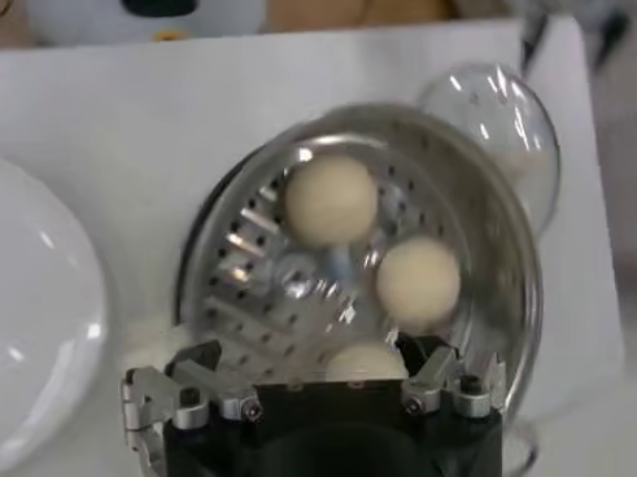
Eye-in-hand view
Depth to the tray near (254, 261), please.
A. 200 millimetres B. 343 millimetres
B

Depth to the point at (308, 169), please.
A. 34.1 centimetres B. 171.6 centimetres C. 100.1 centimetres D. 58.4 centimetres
A

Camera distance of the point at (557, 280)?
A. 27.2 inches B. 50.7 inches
A

